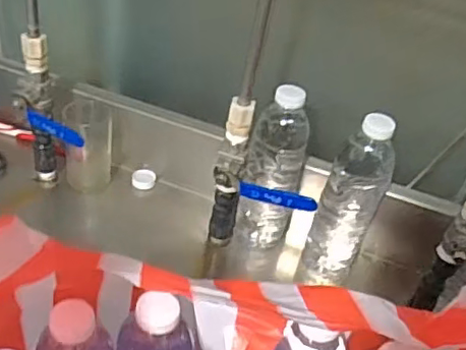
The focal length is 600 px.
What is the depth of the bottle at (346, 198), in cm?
68.4
